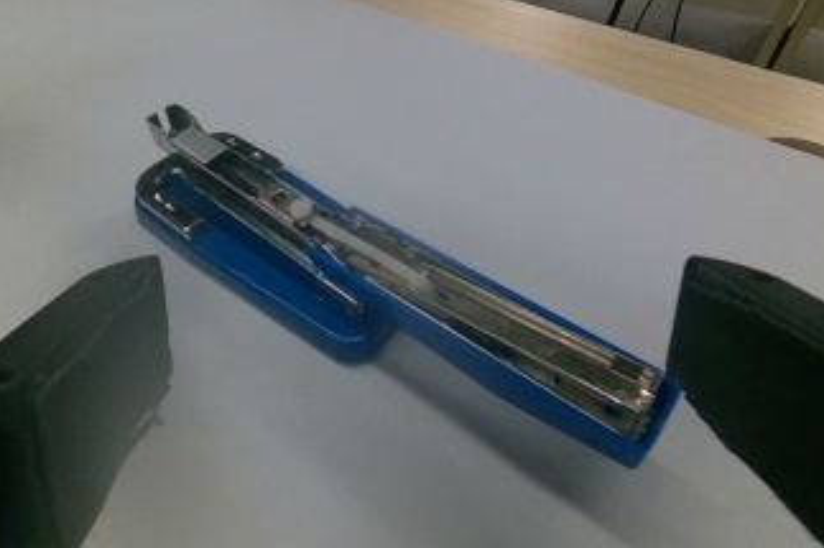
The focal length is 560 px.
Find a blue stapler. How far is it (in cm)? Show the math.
Position in the image: (335, 274)
Edge pixels: (354, 364), (421, 244)
Size in pixels = √((421 - 354)² + (364 - 244)²) = 137 px
Physical size ≈ 4.7 cm
Depth = focal length · physical size / size in pixels = 560 · 4.7 / 137 = 19.2 cm
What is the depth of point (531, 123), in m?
0.271
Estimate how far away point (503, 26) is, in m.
0.381
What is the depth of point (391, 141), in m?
0.270
